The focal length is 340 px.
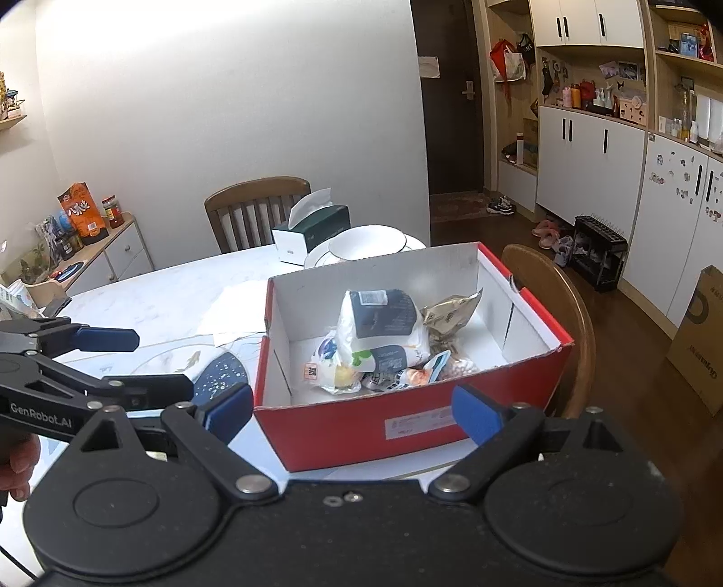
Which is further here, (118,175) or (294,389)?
(118,175)

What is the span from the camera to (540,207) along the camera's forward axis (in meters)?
2.333

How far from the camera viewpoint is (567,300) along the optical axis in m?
0.428

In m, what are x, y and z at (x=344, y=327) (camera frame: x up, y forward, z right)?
(-0.019, 0.327, -0.011)

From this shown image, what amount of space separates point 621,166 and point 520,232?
1.069 meters

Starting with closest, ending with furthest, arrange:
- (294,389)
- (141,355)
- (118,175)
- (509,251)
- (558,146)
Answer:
1. (294,389)
2. (141,355)
3. (509,251)
4. (118,175)
5. (558,146)

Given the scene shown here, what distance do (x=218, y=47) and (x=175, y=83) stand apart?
221 mm

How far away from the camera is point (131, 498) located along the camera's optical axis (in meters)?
0.043

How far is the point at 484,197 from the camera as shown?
2924 millimetres

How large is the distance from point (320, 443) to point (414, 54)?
137.6cm

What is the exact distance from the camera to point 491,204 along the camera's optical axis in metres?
2.670

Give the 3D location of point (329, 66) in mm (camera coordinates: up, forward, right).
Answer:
(917, 1035, -98)

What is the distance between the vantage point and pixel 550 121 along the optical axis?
5.960ft

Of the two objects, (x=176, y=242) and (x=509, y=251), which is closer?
(x=509, y=251)

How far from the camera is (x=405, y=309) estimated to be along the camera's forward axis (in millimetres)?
370

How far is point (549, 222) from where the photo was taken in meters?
2.223

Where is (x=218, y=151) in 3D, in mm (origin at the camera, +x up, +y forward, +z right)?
(623, 1160, -544)

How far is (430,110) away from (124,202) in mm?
2527

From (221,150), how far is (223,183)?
0.470 feet

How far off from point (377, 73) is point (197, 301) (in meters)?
1.088

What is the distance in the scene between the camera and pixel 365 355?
33.2cm

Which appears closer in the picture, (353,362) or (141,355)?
(353,362)

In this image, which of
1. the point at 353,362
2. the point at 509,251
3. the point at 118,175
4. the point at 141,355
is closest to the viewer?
the point at 353,362
